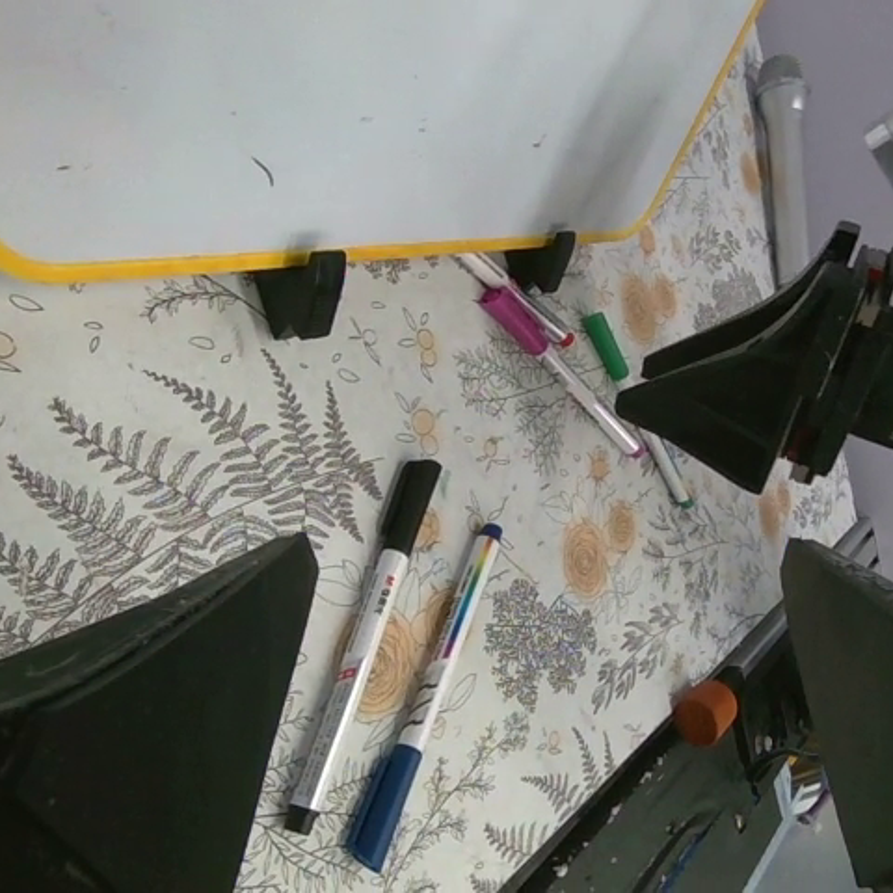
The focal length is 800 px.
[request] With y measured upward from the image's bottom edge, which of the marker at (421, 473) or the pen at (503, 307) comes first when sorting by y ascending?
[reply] the marker
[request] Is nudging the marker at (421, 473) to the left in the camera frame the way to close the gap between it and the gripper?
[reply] no
